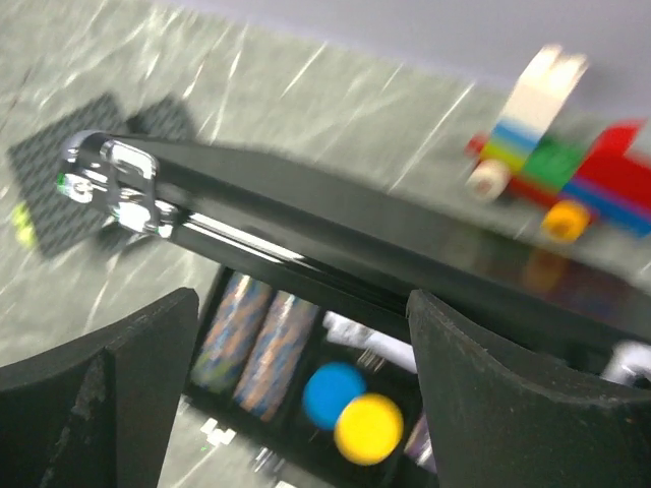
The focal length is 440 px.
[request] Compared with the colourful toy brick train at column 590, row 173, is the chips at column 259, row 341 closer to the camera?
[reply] no
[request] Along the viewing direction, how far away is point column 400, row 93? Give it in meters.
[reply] roughly 0.417 meters
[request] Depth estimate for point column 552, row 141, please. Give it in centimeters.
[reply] roughly 33.2 centimeters
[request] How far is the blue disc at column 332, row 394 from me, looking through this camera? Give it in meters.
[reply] roughly 0.375 meters
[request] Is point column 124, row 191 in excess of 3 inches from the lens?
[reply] yes
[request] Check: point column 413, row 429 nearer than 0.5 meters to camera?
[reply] yes
